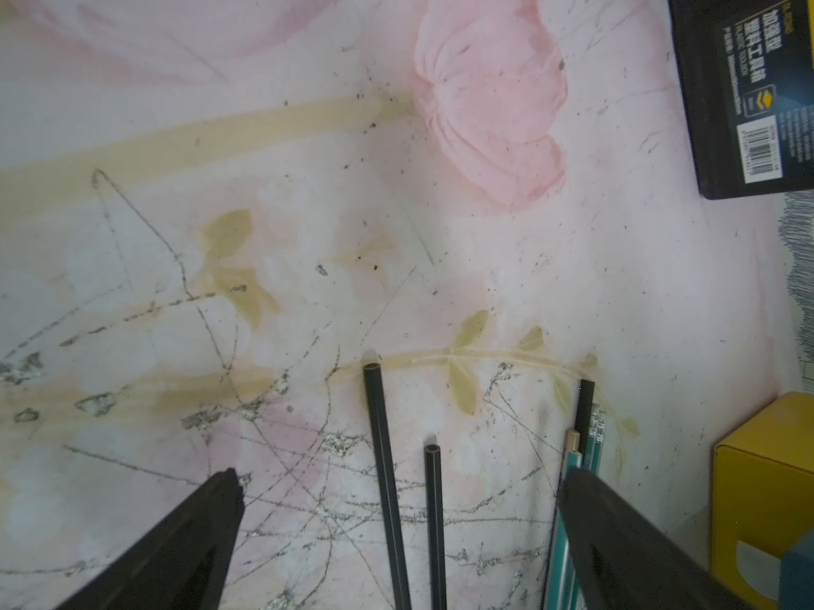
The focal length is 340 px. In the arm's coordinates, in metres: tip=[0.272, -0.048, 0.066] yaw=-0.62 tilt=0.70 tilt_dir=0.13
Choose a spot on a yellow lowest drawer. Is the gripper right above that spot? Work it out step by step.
Yellow lowest drawer: pixel (786, 462)
Going straight down, the gripper lands at: (337, 429)
Offset right in the picture ≈ 0.364 m
Offset up in the picture ≈ -0.081 m
Picture right, in the arm's axes = (cos(yaw), sin(yaw)) = (cos(-0.62), sin(-0.62)) = (0.814, -0.581)
Picture up, in the arm's axes = (-sin(yaw), cos(yaw)) = (0.581, 0.814)
Move = offset right × picture right + offset up × picture up = 0.364 × (0.814, -0.581) + (-0.081) × (0.581, 0.814) = (0.249, -0.277) m
Goal = tip + move = (0.272, -0.048) + (0.249, -0.277) = (0.521, -0.325) m
Distance to move = √(0.249² + (-0.277)²) = 0.372 m
Lined up (within 0.02 m)? 0.372 ≥ 0.02, so no
